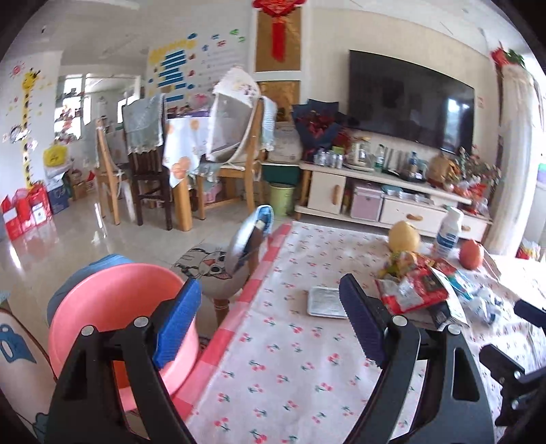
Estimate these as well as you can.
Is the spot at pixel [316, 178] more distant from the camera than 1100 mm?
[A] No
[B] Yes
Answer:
[B]
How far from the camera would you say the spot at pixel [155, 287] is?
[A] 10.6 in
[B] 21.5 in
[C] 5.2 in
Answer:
[A]
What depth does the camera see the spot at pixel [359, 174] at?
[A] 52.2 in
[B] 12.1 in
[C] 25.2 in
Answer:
[A]
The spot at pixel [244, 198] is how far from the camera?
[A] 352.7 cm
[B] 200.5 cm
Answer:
[B]
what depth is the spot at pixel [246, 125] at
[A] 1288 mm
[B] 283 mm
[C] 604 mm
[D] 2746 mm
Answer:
[A]
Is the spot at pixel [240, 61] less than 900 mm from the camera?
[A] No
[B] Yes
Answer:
[A]
